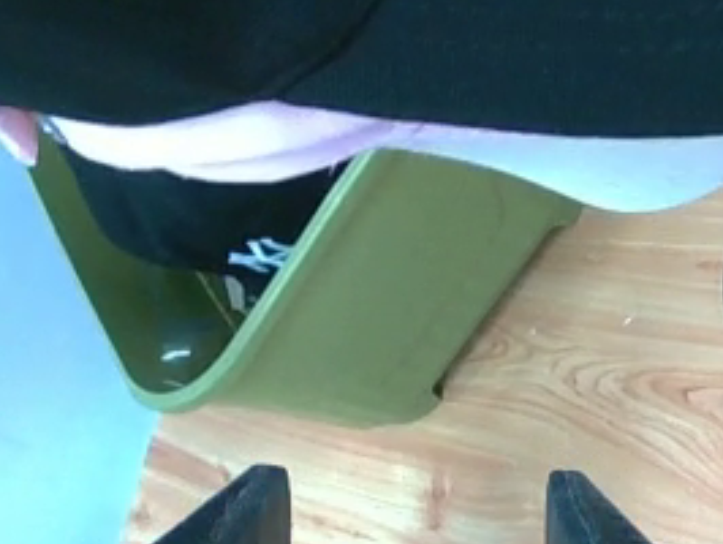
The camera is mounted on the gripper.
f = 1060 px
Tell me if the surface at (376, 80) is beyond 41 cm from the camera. no
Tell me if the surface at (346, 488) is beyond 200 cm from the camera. no
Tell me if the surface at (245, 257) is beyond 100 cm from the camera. no
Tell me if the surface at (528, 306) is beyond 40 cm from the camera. yes
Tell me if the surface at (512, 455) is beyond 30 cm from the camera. yes
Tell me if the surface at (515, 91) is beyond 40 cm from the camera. no
